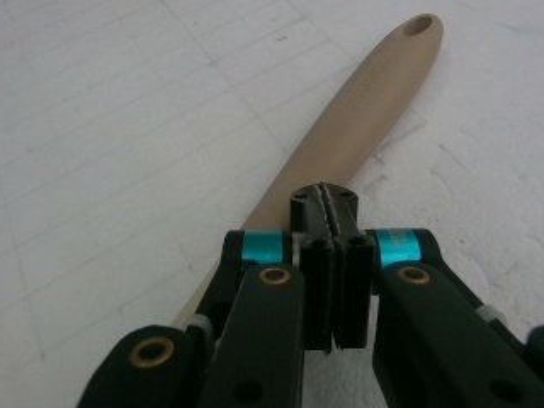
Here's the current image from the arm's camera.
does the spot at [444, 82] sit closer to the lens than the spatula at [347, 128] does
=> No.
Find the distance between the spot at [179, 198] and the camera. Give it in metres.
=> 0.127 metres.
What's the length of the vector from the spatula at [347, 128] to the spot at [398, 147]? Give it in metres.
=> 0.036 metres.
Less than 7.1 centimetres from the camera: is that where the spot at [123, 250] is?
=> No.
